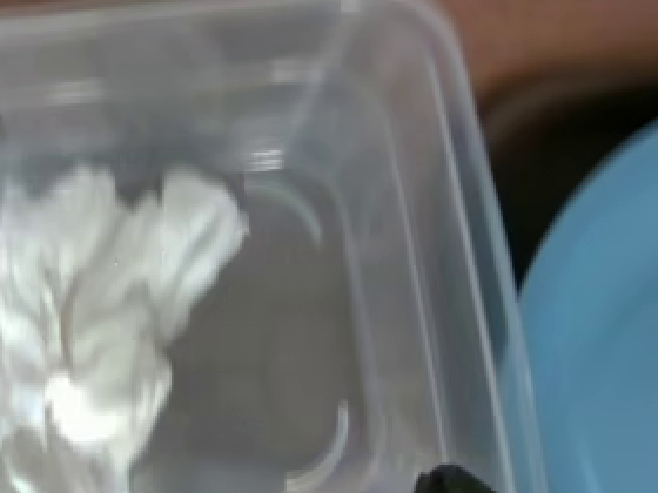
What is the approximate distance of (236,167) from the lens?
0.26m

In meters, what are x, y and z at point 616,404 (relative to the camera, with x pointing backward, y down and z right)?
(-0.261, 0.050, 0.089)

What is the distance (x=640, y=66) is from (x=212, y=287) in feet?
0.56

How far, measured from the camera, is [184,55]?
188mm

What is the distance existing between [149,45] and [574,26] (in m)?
0.17

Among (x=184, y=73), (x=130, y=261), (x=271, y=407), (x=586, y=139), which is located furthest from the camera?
(x=586, y=139)

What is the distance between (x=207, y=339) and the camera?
246 millimetres

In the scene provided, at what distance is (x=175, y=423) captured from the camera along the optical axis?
0.787 feet

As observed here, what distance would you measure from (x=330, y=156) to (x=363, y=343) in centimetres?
6.4

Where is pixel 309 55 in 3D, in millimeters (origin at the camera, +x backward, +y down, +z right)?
(-208, -52, -6)

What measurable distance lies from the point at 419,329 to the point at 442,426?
3.1 centimetres

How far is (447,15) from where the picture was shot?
28.4 centimetres

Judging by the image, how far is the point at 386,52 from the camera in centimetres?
25.6

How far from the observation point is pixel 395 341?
0.835ft

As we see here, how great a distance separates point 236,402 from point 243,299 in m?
0.03

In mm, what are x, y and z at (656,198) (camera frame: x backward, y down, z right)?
(-256, -15, 99)

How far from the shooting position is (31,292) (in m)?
0.20

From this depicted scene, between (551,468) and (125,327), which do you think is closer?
(125,327)

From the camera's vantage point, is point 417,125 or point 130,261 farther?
point 417,125

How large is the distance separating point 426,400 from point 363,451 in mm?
26

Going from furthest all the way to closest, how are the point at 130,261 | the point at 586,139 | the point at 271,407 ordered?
the point at 586,139 → the point at 271,407 → the point at 130,261

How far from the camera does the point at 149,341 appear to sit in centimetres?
21.7

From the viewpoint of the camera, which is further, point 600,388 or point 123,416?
point 600,388
